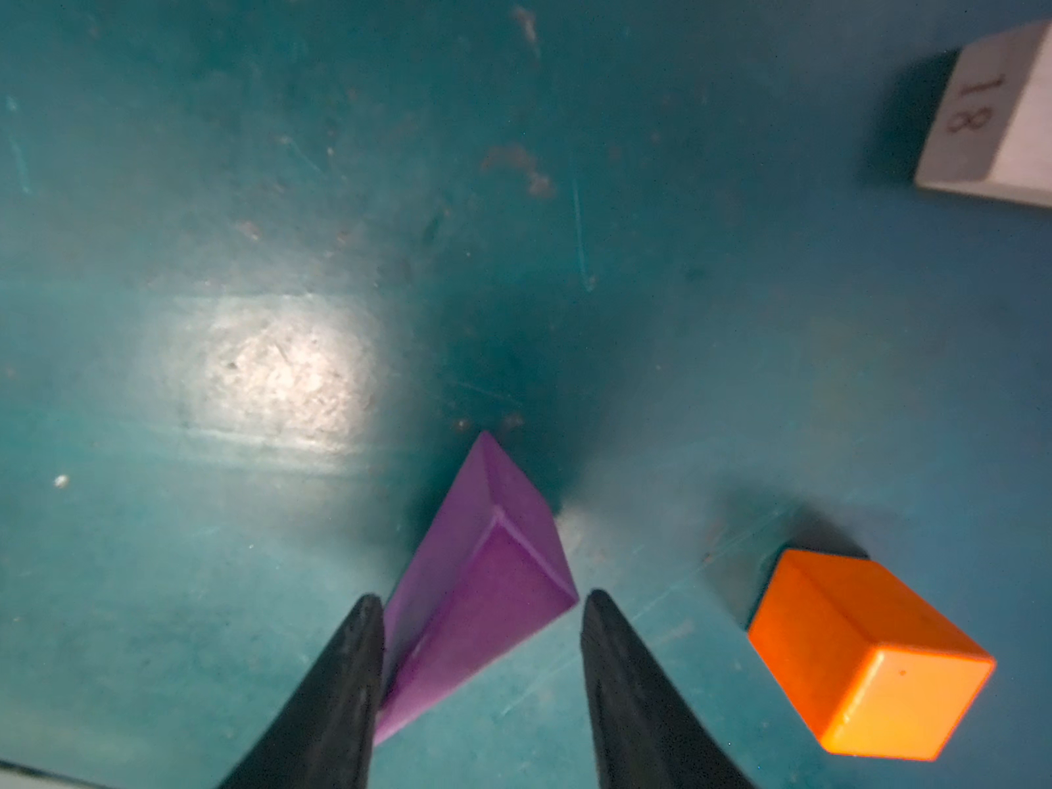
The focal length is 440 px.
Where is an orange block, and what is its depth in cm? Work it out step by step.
Location: (878, 672)
Edges: (805, 721), (912, 591)
Apparent span = √((912 - 805)² + (721 - 591)²) = 168 px
Real span ≈ 4.0 cm
Depth = focal length × real span / apparent span = 440 × 4.0 / 168 = 10.5 cm
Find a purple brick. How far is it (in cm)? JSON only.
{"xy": [484, 587], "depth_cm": 7.9}
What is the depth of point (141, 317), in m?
0.093
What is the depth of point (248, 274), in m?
0.092
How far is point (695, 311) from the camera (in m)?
0.100
